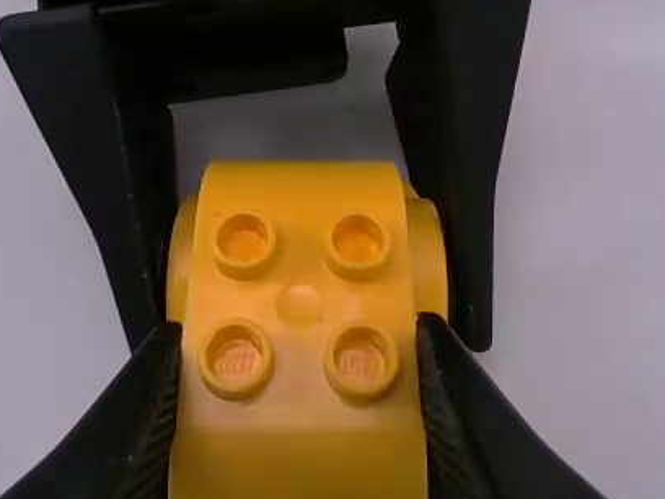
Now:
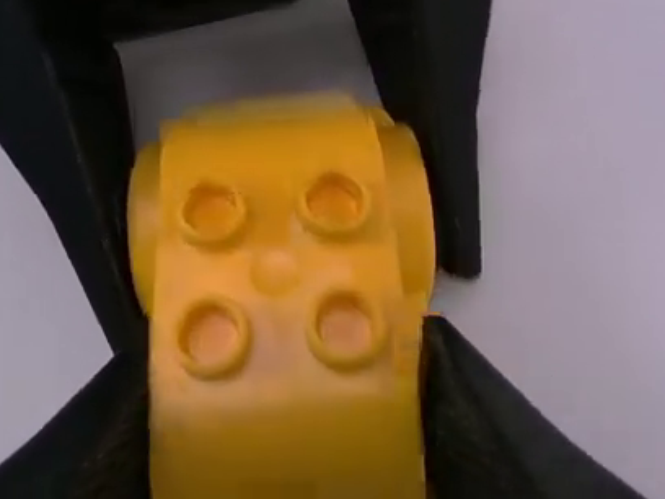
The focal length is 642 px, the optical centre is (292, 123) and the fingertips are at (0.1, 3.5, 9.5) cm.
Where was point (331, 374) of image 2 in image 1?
[346, 404]
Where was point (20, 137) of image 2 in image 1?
[82, 172]
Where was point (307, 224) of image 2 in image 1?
[331, 261]
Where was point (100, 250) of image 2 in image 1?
[139, 280]
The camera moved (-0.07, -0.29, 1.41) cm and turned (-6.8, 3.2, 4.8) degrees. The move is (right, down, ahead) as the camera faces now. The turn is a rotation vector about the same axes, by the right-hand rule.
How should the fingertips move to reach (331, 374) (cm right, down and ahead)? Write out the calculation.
Match in image 1: (346, 404)
Lens distortion: small
Corrected for the turn = (346, 404) rotated by (6.8, -3.2, -4.8) degrees = (328, 313)
Disparity in y = 313 - 374 = -61 px
Pixels from centre = 313 - 123 = 190 px
Depth = (focal length × move down - pixels from centre × move ahead) / disparity = (642 × (-0.29) - 190 × 1.41) / (-61) = (-186.18 - 267.9) / (-61) = -454.08 / (-61) = 7.4 cm
Right of the camera = (x - centre x) × depth / focal length = (331 - 292) × 7.4 / 642 = 0.4 cm
Down from the camera = (y - centre y) × depth / focal length = (374 - 123) × 7.4 / 642 = 2.9 cm
From the fingertips = (right, down, depth) - fingertips = (0.4, 2.9, 7.4) - (0.1, 3.5, 9.5) = (0.3, -0.6, -2.1) cm
Would closing now pinch that exact spot? maybe
